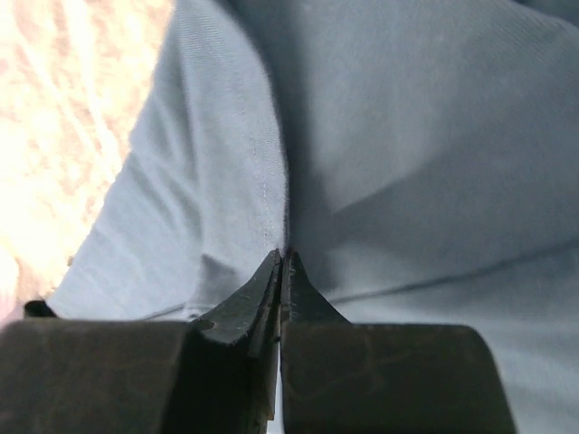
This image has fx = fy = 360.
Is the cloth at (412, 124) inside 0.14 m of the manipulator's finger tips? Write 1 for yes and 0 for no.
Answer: 1
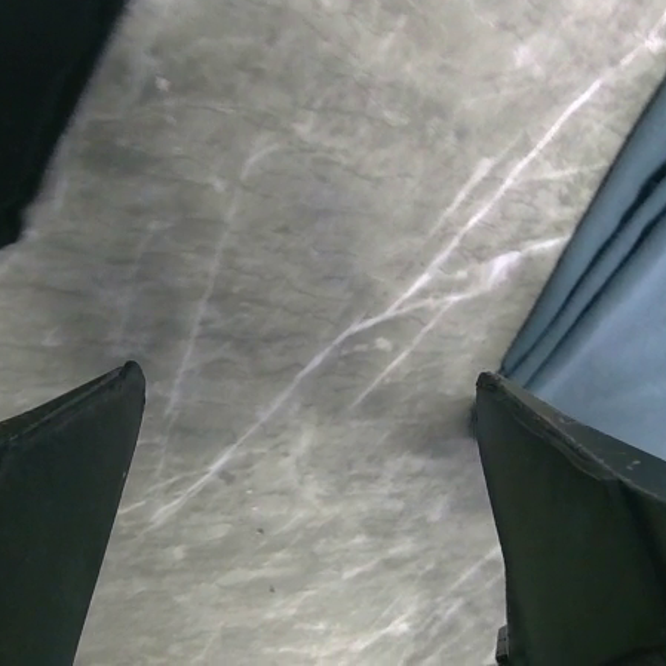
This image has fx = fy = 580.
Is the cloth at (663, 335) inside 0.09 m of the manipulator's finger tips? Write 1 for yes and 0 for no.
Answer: 0
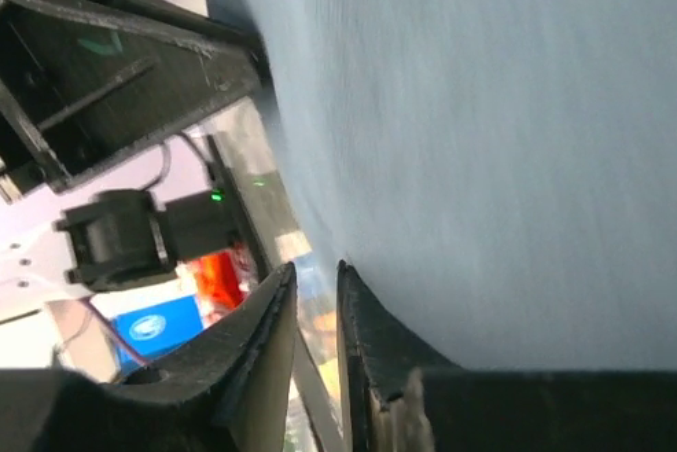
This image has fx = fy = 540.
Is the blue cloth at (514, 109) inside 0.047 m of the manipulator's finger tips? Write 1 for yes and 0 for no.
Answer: 0
